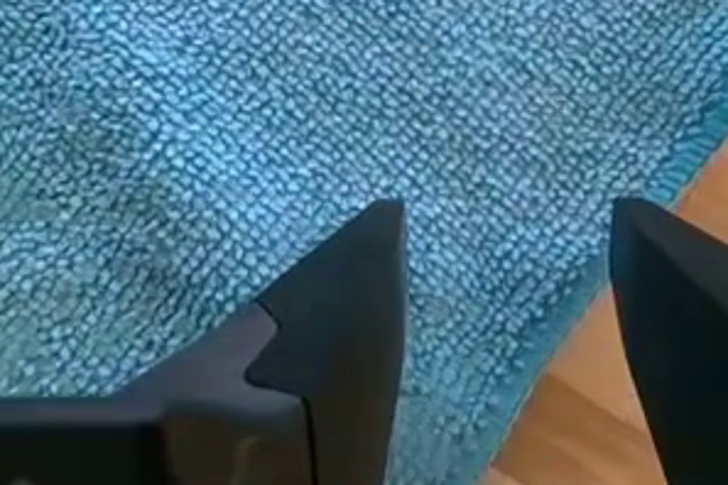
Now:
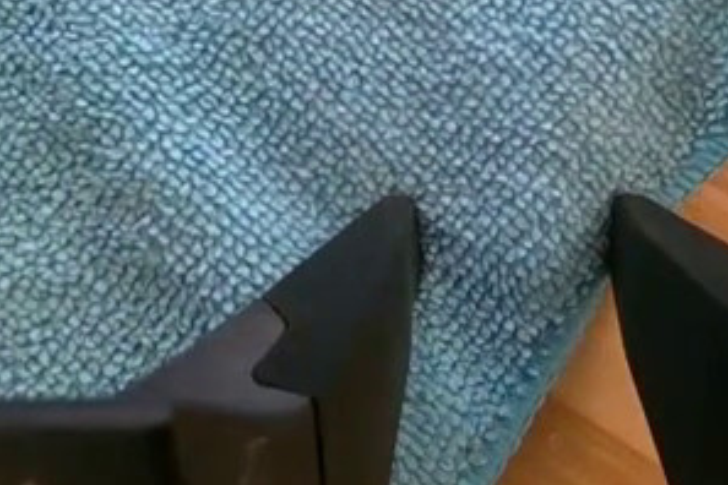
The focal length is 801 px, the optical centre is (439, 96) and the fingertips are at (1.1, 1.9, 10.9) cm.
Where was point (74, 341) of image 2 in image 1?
[92, 338]
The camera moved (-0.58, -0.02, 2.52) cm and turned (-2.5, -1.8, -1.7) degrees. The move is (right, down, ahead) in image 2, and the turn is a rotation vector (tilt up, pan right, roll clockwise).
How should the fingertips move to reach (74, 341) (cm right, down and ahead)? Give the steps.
Match in image 1: (92, 338)
Lens distortion: small
Corrected for the turn = (92, 338) rotated by (2.5, 1.8, 1.7) degrees = (119, 288)
Parallax in y = 288 − 341 = -53 px
Pixels from centre = 288 − 96 = 192 px
Depth = (focal length × move down − pixels from centre × move ahead) / parallax = (801 × (-0.02) − 192 × 2.52) / (-53) = (-16.02 − 483.84) / (-53) = -499.86 / (-53) = 9.4 cm
Right of the camera = (x − centre x) × depth / focal length = (74 − 439) × 9.4 / 801 = -4.3 cm
Down from the camera = (y − centre y) × depth / focal length = (341 − 96) × 9.4 / 801 = 2.9 cm
From the fingertips = (right, down, depth) − fingertips = (-4.3, 2.9, 9.4) − (1.1, 1.9, 10.9) = (-5.4, 1.0, -1.5) cm
Is that point where the fingertips would close? no
